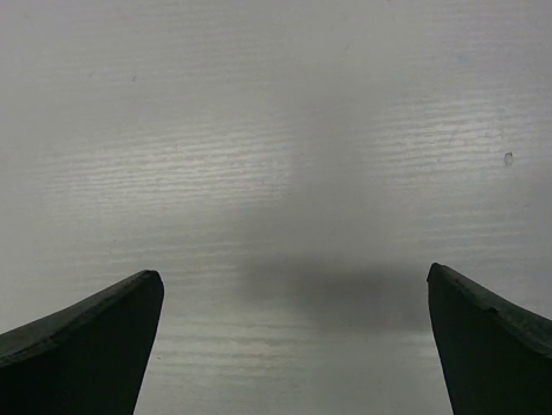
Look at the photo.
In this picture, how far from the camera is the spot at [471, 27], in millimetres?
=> Its depth is about 185mm.
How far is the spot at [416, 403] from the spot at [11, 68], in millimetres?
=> I'd say 235mm.
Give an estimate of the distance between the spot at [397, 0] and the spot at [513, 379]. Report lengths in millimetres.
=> They're about 159mm apart.
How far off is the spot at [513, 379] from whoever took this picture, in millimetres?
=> Maybe 83mm.
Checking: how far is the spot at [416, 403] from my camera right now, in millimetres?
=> Approximately 194mm.
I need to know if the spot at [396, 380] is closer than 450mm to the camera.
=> yes
